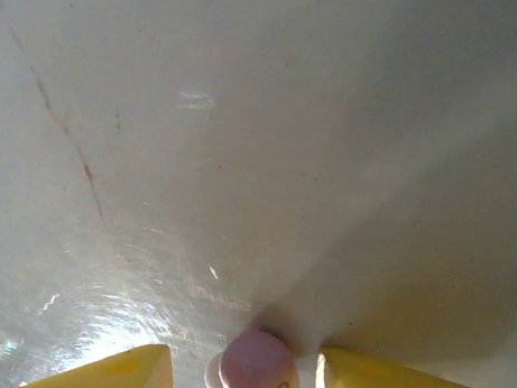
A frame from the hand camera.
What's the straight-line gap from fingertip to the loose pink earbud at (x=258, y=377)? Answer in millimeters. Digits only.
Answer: 8
